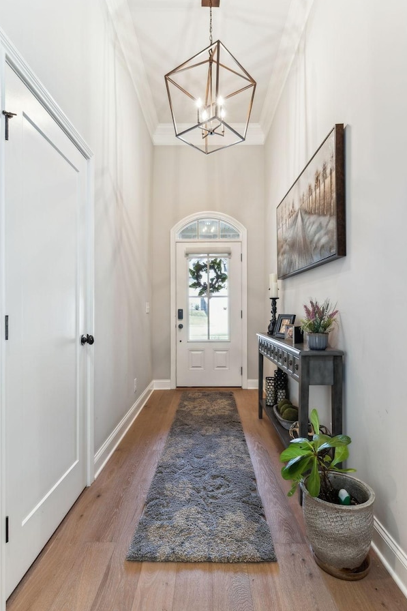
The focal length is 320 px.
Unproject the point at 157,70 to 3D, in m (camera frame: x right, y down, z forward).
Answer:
(-0.46, -2.32, 3.14)

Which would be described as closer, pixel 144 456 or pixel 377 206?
pixel 377 206

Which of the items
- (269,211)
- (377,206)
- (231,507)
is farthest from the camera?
(269,211)

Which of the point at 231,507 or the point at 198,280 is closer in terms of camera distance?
the point at 231,507

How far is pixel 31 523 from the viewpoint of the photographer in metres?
1.33

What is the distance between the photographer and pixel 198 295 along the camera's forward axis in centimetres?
414

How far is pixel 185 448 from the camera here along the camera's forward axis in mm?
2418

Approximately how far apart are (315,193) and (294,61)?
4.87 ft

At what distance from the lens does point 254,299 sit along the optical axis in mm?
4106

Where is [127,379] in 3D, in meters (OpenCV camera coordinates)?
(-0.69, 0.68, 2.91)

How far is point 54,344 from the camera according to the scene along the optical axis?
61.9 inches

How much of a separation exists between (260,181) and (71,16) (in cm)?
283

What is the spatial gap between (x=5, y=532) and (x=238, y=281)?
3398 millimetres

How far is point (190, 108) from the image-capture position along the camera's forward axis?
3761mm

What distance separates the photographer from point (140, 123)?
11.3 ft

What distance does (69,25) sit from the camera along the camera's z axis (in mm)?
1706

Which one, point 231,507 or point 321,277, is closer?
point 231,507

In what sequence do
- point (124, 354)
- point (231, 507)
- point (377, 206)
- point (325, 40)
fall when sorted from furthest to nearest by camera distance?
point (124, 354) → point (325, 40) → point (231, 507) → point (377, 206)

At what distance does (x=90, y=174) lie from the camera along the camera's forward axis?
6.62 feet

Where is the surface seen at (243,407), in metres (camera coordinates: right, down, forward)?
(0.43, 1.10, 3.41)

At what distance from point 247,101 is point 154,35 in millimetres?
1272

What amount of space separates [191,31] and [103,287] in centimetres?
231

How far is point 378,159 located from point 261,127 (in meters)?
3.13
